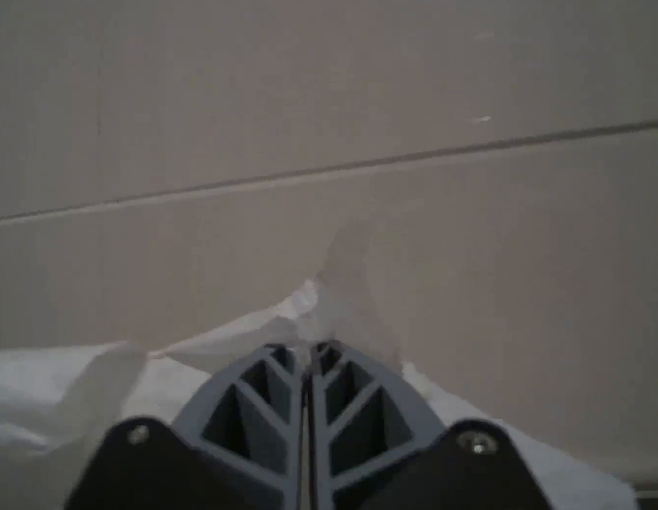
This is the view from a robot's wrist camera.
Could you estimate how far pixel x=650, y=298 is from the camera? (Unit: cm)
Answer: Somewhere near 15.1 centimeters.
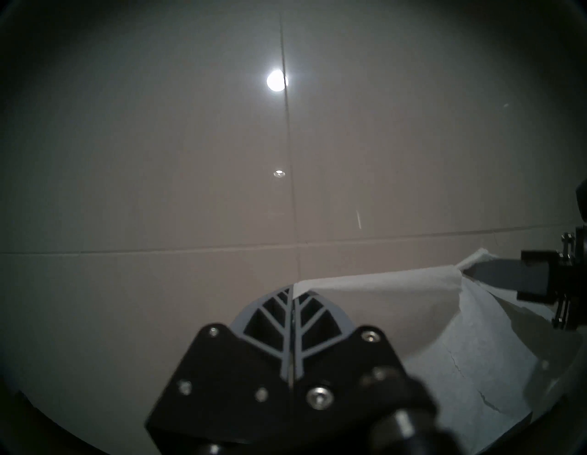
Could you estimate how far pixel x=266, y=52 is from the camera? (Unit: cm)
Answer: Somewhere near 38.9 centimeters.
